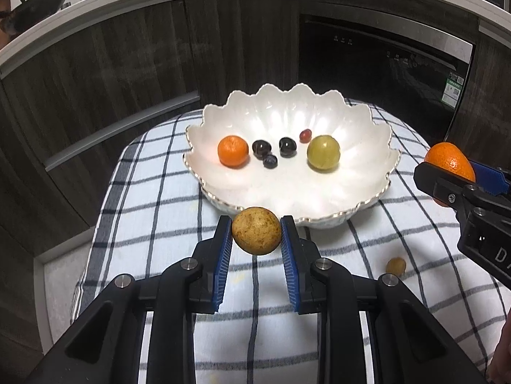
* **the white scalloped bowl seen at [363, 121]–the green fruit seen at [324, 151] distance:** 10.1 cm.
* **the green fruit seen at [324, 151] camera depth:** 28.9 cm.
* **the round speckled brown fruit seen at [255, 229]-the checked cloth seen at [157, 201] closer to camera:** The round speckled brown fruit.
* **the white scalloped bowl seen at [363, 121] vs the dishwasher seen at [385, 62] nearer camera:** The white scalloped bowl.
